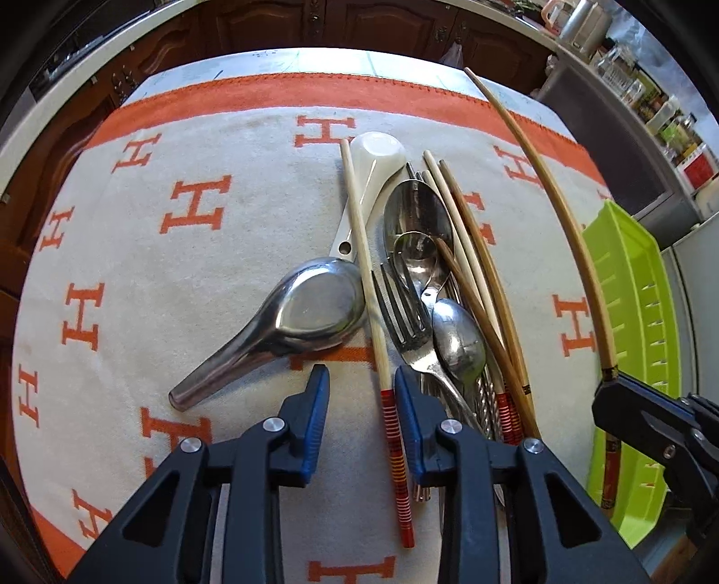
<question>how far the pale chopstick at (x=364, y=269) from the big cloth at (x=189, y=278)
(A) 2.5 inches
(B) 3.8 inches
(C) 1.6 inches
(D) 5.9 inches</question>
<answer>B</answer>
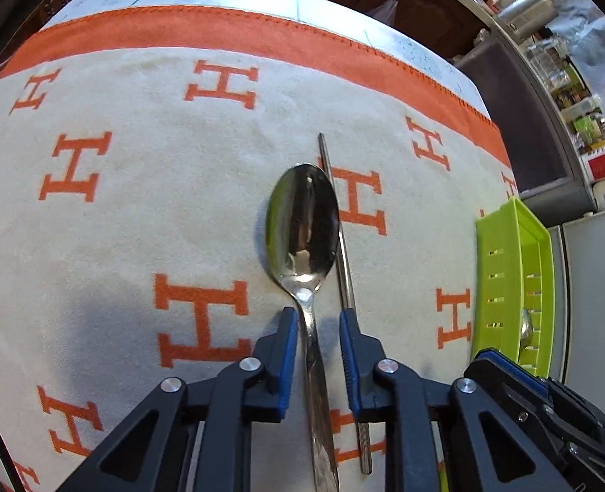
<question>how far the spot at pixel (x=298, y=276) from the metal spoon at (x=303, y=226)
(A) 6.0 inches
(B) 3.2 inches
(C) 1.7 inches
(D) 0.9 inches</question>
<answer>D</answer>
